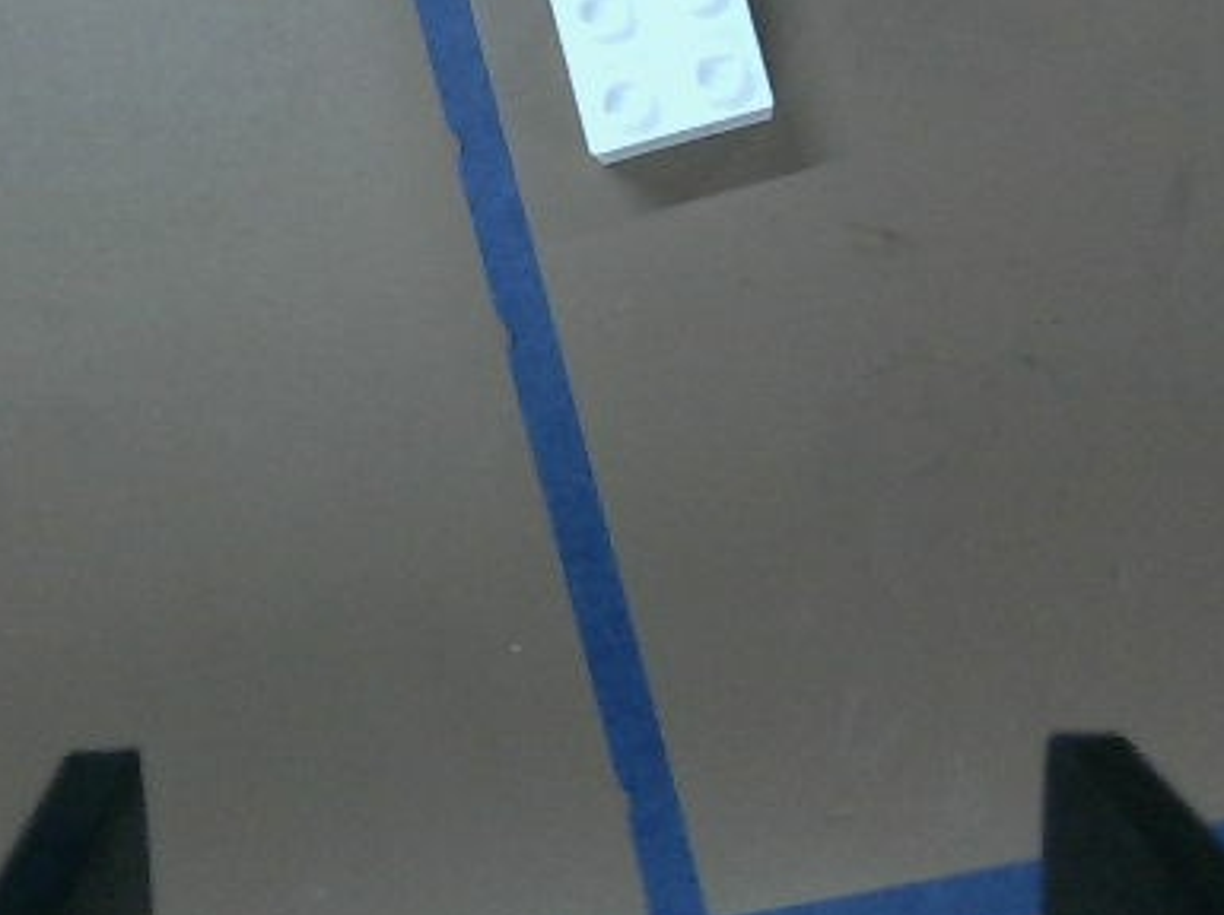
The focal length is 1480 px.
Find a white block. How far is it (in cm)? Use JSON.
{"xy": [650, 23], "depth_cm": 24.6}
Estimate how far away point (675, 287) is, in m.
0.265
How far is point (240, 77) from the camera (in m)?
0.281
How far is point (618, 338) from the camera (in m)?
0.266
